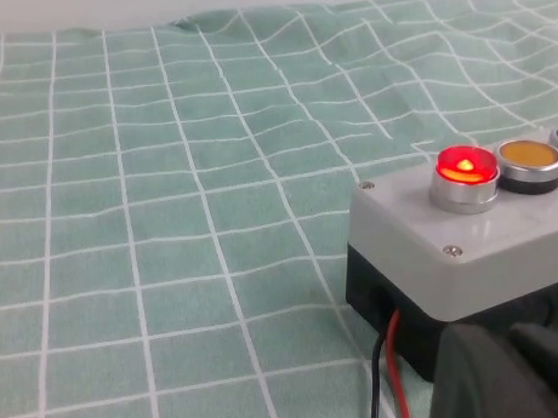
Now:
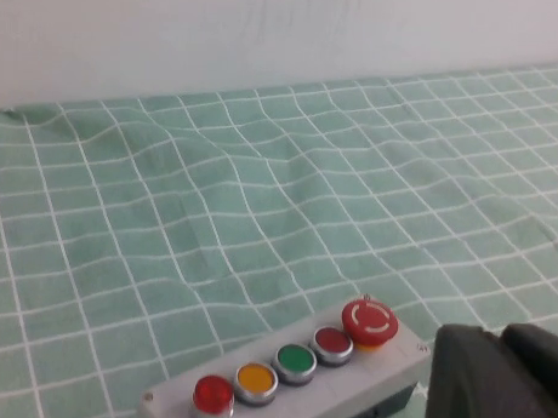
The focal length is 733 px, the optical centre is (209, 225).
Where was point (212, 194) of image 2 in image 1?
[422, 65]
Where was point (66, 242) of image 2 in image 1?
[246, 115]
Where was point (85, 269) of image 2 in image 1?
[270, 133]
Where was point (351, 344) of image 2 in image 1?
out of view
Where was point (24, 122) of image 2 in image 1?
[198, 31]
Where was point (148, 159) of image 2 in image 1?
[338, 47]
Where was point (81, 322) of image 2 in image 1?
[268, 175]
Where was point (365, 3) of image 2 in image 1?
out of view
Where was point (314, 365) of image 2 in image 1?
out of view
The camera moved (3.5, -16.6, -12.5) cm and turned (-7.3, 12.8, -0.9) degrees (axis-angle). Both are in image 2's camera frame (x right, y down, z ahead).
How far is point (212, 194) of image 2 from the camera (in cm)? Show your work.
In image 1: (422, 65)
Lens distortion: small
With the camera's turn undone = (422, 65) rotated by (7.3, -12.8, 0.9) degrees = (260, -26)
Disparity in y = -26 - 194 = -220 px
Pixels from centre = -26 - 225 = -251 px
Depth = (focal length × move down - pixels from centre × move ahead) / disparity = (733 × (-16.6) - (-251) × (-12.5)) / (-220) = (-12167.8 - 3137.5) / (-220) = -15305.3 / (-220) = 69.6 cm
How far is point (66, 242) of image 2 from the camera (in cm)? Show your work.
In image 1: (246, 115)
Lens distortion: small
With the camera's turn undone = (246, 115) rotated by (7.3, -12.8, 0.9) degrees = (82, 14)
Disparity in y = 14 - 242 = -228 px
Pixels from centre = 14 - 225 = -211 px
Depth = (focal length × move down - pixels from centre × move ahead) / disparity = (733 × (-16.6) - (-211) × (-12.5)) / (-228) = (-12167.8 - 2637.5) / (-228) = -14805.3 / (-228) = 64.9 cm
